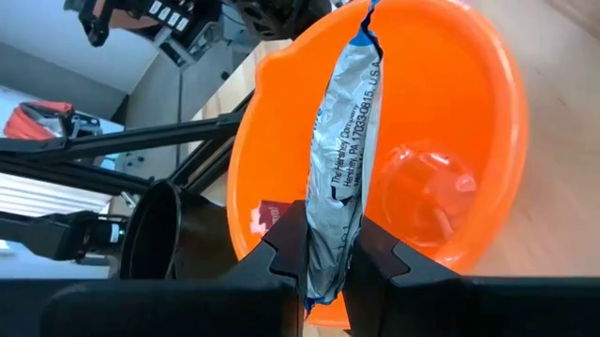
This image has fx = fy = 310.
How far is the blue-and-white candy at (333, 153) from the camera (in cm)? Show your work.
Real span ≈ 1.4 cm
Edge pixels: (311, 150), (364, 158)
Span in the image = √((364 - 311)² + (158 - 150)²) = 54 px
Depth = focal length × real span / span in the image = 310 × 1.4 / 54 = 8.0 cm
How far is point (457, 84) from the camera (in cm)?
16.2
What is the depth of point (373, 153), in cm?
7.6
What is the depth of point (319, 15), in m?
0.30
